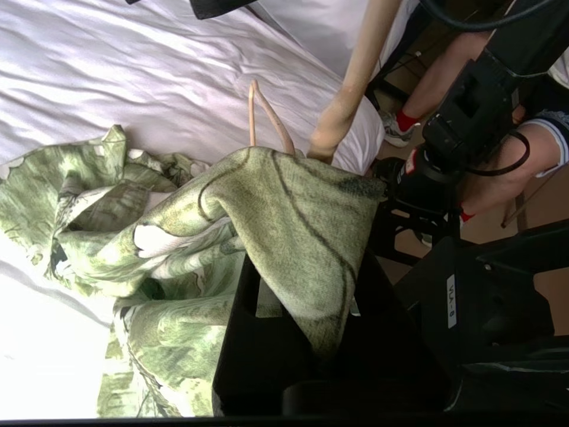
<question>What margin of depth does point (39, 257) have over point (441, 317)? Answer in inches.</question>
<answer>In this image, point (39, 257) is behind point (441, 317) by roughly 2.2 in.</answer>
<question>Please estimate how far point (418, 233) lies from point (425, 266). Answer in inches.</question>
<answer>A string stretched from point (418, 233) to point (425, 266) would measure 10.7 in.</answer>
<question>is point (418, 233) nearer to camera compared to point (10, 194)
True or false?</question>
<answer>false</answer>
